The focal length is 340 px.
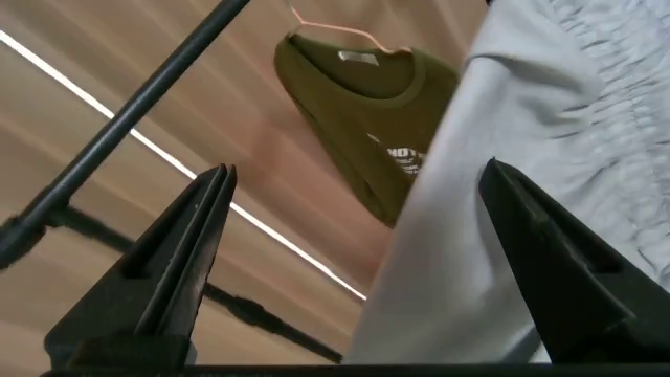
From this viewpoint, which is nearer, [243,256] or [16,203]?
[16,203]

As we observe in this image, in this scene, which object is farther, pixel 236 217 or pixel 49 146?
pixel 236 217

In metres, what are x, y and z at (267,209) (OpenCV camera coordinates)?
(-0.143, 0.043, 0.733)

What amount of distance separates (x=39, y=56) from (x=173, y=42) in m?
0.183

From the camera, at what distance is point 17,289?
538mm

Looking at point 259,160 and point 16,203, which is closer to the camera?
point 16,203

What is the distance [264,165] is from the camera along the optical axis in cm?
70.5

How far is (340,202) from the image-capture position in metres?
0.857

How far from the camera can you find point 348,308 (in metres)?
0.940

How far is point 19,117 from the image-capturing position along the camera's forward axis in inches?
18.97

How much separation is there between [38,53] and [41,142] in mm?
127

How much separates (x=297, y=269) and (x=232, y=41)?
0.512 metres

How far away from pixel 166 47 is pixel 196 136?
0.154m

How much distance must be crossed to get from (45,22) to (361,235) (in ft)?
2.445

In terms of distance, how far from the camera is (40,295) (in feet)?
1.827

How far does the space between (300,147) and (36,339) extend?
581 millimetres

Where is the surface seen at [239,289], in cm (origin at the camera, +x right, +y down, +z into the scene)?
(-21.3, 22.4, 76.3)

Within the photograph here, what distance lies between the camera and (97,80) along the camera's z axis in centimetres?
52.6

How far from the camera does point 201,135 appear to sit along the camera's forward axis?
62.6 cm

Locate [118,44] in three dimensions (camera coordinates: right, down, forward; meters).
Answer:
(-0.337, -0.229, 0.525)

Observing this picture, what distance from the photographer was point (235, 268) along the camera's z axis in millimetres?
735
